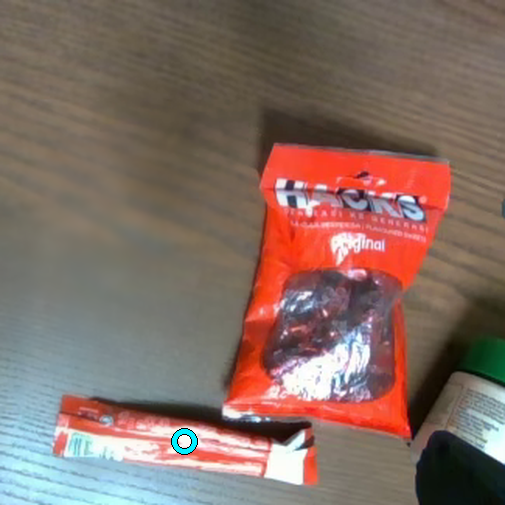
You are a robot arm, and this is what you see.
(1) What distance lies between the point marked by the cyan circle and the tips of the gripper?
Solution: 203 mm
